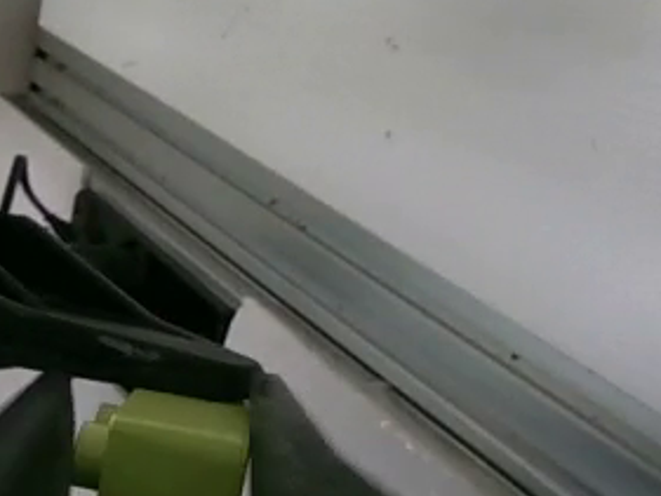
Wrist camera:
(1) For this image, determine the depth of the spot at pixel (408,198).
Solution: I'd say 42.2 cm.
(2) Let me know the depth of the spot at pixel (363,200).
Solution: Close to 44.4 cm.
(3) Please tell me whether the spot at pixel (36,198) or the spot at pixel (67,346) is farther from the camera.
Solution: That would be the spot at pixel (36,198).
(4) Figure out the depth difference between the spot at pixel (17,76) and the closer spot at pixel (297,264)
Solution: The spot at pixel (17,76) is farther by 29.6 cm.
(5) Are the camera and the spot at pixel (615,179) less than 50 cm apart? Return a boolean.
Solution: True
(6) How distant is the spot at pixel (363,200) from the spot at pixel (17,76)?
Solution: Around 46.6 cm, point to point.
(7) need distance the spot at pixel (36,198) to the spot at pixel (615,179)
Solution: Around 48.9 cm, point to point.
